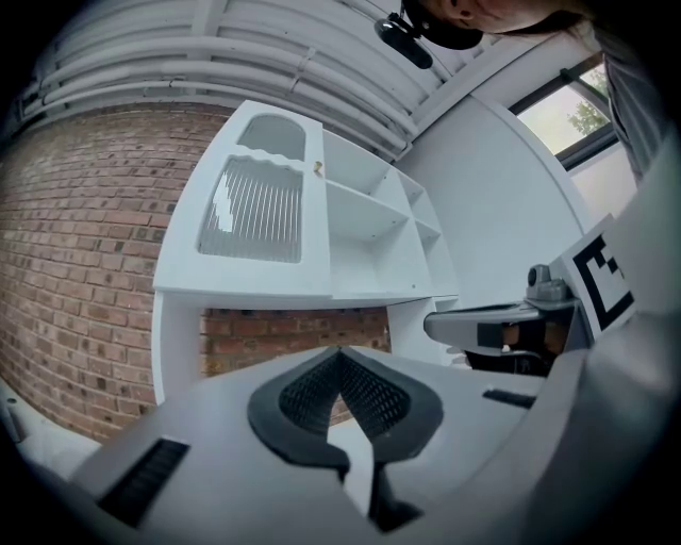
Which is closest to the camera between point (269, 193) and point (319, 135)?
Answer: Closer: point (269, 193)
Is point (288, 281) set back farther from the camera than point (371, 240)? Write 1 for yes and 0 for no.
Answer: 0
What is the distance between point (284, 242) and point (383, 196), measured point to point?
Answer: 65 centimeters
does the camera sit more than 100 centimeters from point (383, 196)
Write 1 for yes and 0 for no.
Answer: 0
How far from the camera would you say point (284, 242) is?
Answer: It's about 30 centimeters away.
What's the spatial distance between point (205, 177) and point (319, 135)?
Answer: About 40 centimeters.
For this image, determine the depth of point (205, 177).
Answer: Around 23 centimeters.
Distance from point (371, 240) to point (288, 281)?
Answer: roughly 58 centimeters
